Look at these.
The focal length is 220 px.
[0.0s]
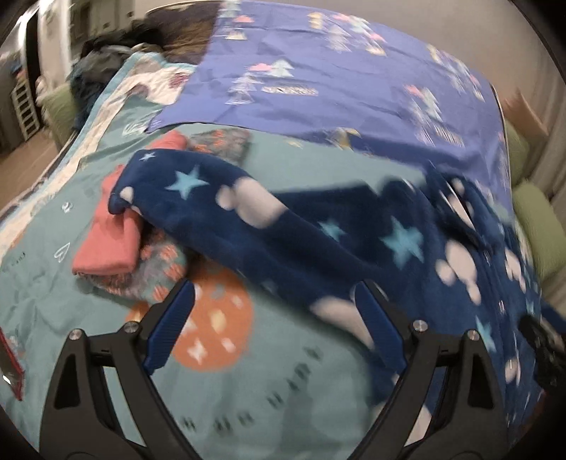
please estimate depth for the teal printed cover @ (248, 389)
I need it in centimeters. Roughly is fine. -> About 12 centimetres
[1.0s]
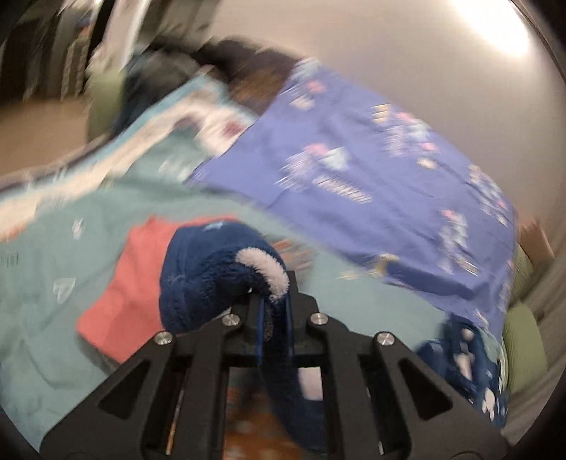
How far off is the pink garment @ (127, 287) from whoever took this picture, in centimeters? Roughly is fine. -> About 23 centimetres
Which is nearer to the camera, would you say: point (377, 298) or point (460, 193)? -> Point (377, 298)
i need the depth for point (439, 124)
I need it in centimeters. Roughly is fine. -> About 76 centimetres
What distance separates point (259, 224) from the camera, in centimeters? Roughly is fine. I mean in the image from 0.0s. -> About 20 centimetres
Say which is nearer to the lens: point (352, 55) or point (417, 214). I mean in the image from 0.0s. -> Point (417, 214)
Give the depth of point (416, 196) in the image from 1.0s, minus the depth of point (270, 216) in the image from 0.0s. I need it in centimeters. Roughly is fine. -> 46 centimetres
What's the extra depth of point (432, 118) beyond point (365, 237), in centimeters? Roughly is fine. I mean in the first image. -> About 37 centimetres
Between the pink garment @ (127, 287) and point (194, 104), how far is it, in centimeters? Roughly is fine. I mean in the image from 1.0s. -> About 68 centimetres
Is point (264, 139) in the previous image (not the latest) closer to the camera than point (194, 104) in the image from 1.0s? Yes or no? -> Yes
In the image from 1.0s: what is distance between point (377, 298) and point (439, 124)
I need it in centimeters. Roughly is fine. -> About 100 centimetres
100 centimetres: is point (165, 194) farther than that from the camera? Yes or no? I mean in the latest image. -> No
